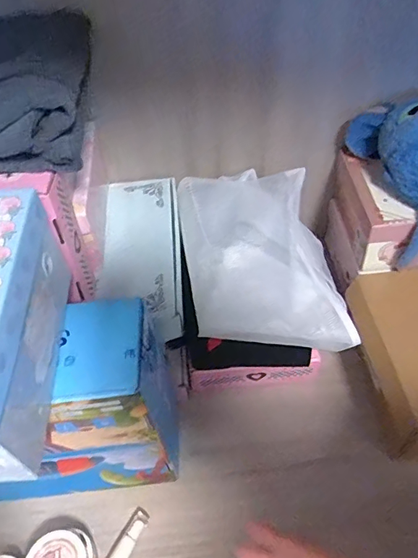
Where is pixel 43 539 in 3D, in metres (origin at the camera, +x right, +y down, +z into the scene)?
(-0.192, 0.302, 0.542)

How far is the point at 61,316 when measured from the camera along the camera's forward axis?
44.0cm

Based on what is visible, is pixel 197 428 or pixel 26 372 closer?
pixel 26 372

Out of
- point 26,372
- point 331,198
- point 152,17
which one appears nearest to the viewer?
point 26,372

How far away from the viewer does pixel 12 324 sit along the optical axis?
32.3cm

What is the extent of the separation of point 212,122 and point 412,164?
0.934 ft

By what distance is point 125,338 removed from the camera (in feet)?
1.398

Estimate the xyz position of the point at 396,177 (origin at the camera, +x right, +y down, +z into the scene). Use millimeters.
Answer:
(245, -133, 601)

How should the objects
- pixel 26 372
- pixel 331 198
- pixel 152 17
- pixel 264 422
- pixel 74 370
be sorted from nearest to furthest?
pixel 26 372
pixel 74 370
pixel 152 17
pixel 264 422
pixel 331 198

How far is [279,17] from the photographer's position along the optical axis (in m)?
0.578

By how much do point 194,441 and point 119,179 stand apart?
40.7cm

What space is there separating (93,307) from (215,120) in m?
0.366

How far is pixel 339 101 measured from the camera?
669 millimetres

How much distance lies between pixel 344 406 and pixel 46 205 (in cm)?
46.6

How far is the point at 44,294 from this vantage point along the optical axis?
0.397 meters

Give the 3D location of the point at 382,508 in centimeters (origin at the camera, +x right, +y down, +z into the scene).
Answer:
(22.0, 29.2, 59.0)

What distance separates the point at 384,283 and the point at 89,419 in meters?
0.439

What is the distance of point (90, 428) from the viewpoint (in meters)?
0.448

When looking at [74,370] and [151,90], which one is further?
[151,90]

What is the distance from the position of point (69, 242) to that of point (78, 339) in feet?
0.396

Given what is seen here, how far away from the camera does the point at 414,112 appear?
0.589 m

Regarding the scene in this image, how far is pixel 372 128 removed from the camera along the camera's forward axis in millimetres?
633

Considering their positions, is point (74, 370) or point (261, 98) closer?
point (74, 370)
